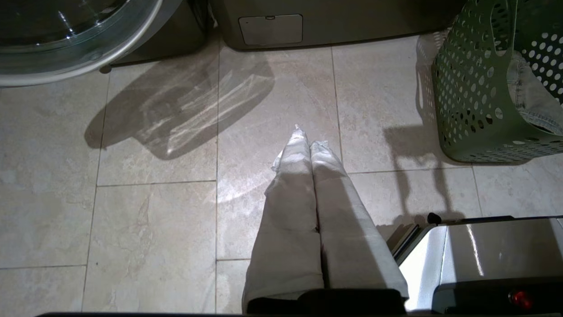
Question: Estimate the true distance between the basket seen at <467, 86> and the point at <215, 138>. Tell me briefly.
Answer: The 3D distance between the basket seen at <467, 86> and the point at <215, 138> comes to 58.0 cm.

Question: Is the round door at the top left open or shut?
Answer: Open

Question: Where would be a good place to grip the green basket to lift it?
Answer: By its upper rim

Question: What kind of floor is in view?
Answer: Beige stone-look tiles

